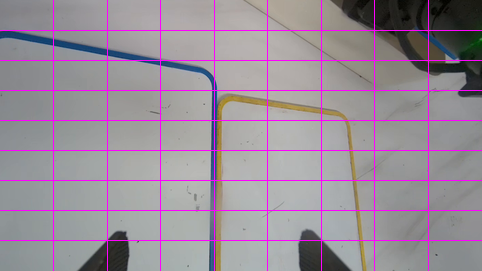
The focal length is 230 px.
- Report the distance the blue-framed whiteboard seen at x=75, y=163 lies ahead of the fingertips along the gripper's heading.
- 98 millimetres
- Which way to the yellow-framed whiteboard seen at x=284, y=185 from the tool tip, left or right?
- right
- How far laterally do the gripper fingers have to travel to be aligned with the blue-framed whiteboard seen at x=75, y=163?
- left by 123 millimetres
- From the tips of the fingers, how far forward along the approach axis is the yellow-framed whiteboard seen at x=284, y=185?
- 149 millimetres
